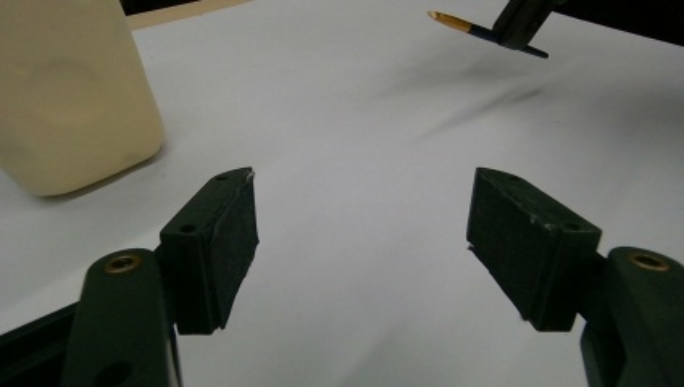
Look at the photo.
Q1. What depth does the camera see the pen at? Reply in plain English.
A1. The distance between the camera and the pen comes out to 263 mm.

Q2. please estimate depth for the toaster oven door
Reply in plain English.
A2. I don't see the toaster oven door anywhere in the frame.

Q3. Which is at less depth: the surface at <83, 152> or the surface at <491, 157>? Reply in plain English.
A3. Between the surface at <83, 152> and the surface at <491, 157>, the one closer to the camera is the surface at <83, 152>.

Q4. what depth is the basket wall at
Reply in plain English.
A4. I don't see any basket wall in this image.

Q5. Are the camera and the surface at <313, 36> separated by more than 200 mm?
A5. yes

